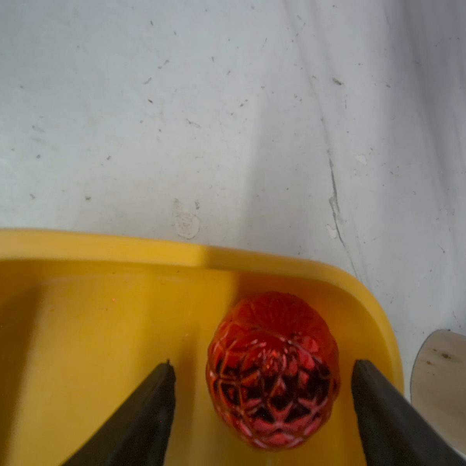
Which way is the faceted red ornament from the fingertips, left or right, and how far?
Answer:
0.4 cm to the right.
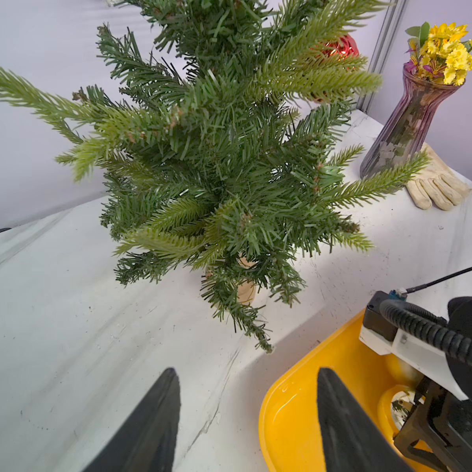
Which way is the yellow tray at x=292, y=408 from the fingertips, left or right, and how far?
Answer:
4.9 cm to the right.
